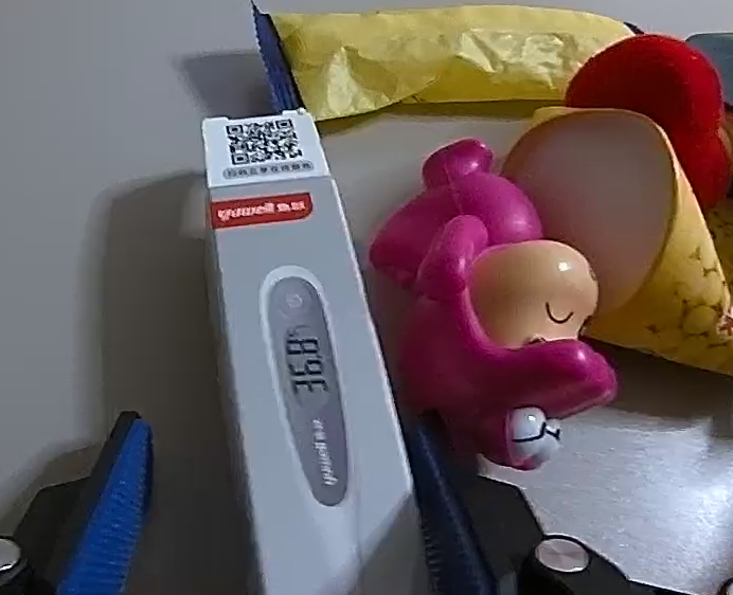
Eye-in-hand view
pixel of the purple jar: can't see any purple jar
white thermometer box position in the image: (333, 510)
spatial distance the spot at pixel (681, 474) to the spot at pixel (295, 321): 4 inches
